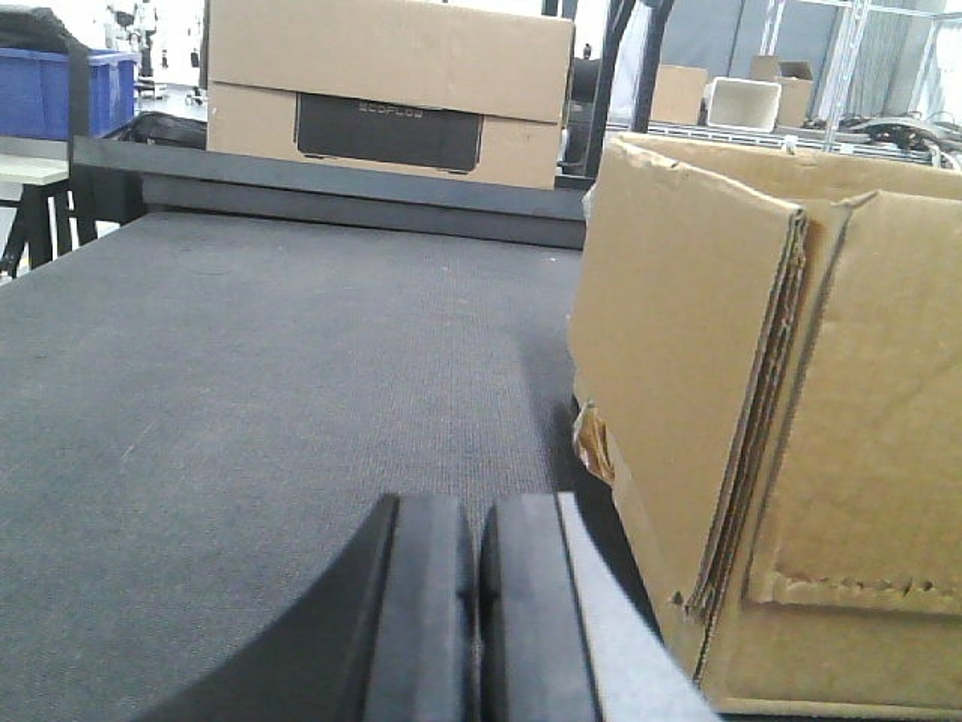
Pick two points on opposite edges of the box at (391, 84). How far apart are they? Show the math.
Actual size ≈ 46.6 cm
Edge pixels: (211, 65), (564, 104)
Size in the image = √((564 − 211)² + (104 − 65)²) = 355 px
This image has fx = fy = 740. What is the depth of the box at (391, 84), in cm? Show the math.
Distance = focal length × actual size / size in the image = 740 × 46.6 / 355 = 97.1 cm
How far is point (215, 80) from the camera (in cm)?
97.3
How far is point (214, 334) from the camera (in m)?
0.608
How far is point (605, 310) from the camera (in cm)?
44.9
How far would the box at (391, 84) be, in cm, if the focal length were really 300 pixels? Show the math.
Distance = focal length × actual size / size in the image = 300 × 46.6 / 355 = 39.4 cm
